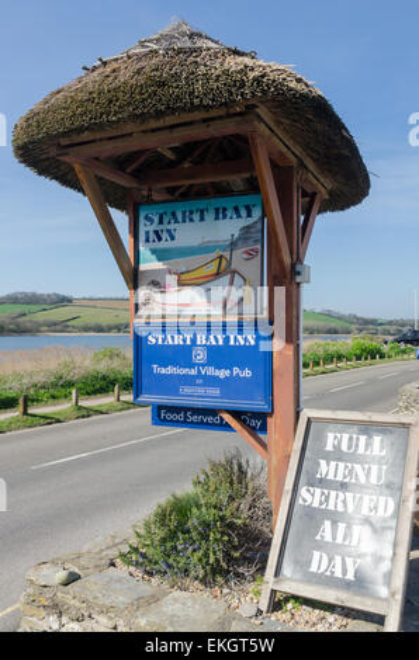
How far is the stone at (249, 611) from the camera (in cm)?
363.7
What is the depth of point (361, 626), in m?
3.432
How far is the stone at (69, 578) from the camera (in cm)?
394.7
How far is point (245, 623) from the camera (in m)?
3.322
